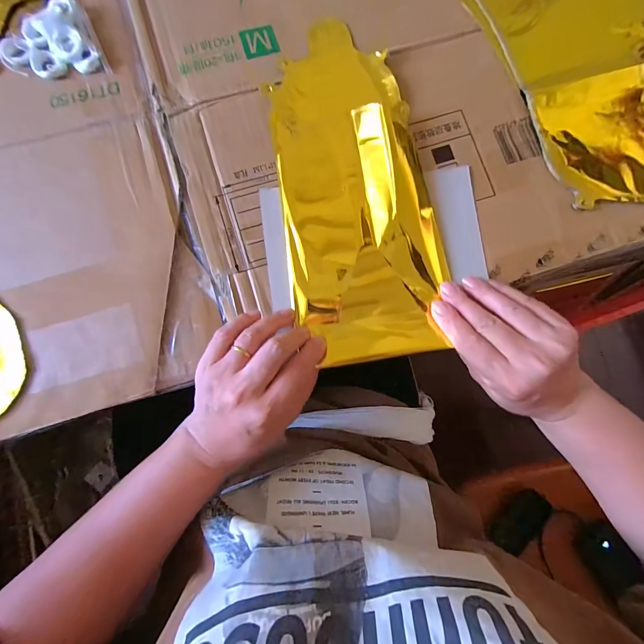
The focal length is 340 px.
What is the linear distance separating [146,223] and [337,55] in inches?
9.42

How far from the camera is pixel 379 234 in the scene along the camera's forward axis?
294mm

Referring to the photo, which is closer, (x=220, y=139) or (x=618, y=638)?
(x=618, y=638)

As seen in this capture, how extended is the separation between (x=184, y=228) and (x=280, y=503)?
0.841ft

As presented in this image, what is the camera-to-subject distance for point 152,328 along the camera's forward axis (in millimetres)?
278

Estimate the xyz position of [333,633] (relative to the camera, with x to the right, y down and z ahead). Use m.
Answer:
(0.006, 0.158, 0.177)

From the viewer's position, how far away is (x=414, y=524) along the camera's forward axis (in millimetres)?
298

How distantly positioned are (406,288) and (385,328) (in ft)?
0.131

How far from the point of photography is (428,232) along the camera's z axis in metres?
0.294

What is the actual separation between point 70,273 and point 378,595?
0.321 meters

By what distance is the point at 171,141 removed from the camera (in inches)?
11.92

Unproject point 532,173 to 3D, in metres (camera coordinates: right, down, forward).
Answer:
(0.196, -0.139, 0.311)

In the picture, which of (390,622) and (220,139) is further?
(220,139)

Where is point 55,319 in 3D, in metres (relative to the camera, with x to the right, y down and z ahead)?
(-0.220, -0.003, 0.273)

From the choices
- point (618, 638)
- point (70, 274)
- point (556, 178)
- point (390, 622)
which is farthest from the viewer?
point (556, 178)

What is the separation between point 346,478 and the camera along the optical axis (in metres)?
0.325

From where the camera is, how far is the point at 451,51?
0.314 meters

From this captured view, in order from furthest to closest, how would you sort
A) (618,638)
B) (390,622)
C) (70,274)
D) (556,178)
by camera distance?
(556,178) > (70,274) > (618,638) > (390,622)

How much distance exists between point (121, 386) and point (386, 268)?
0.796ft

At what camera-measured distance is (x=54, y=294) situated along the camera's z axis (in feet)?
0.897

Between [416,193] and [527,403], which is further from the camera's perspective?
[416,193]

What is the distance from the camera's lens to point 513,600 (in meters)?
0.201

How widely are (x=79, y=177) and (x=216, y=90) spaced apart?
149mm
